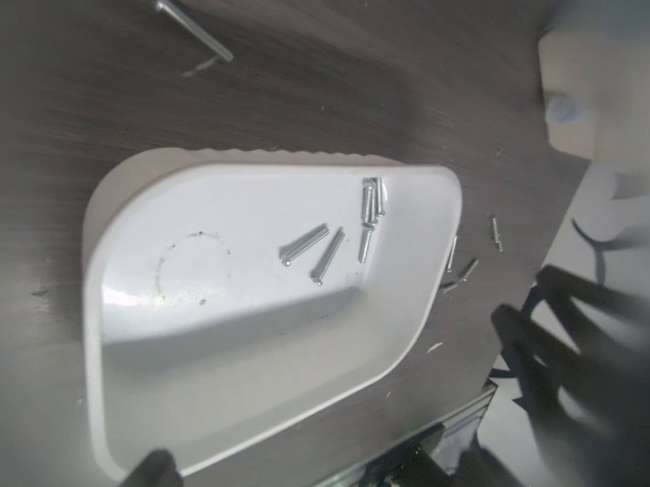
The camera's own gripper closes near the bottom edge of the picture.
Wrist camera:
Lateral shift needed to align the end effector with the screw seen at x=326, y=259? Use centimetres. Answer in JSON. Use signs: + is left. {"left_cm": -1.6}
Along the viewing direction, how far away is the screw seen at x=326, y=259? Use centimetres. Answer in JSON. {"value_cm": 30.9}
